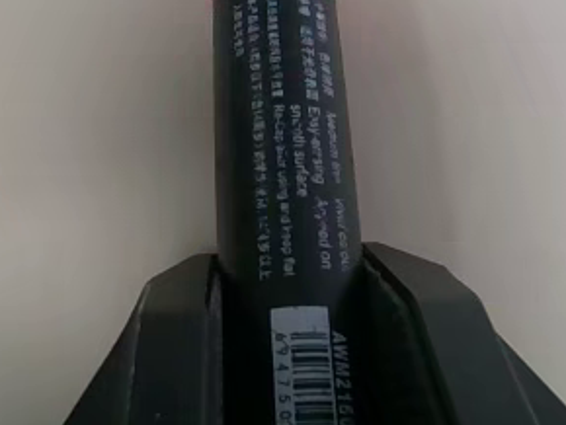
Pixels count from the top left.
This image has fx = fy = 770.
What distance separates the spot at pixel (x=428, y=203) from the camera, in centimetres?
The spot at pixel (x=428, y=203) sits about 10.7 cm away.
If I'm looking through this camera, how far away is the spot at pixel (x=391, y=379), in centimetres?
Approximately 7.2 cm.
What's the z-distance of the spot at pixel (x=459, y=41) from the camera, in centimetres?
Estimated at 11.7 cm.
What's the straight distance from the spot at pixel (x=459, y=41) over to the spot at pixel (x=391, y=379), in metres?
Around 0.063 m.
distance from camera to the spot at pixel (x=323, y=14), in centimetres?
About 9.6 cm from the camera.
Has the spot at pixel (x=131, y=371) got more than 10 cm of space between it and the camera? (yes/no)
no
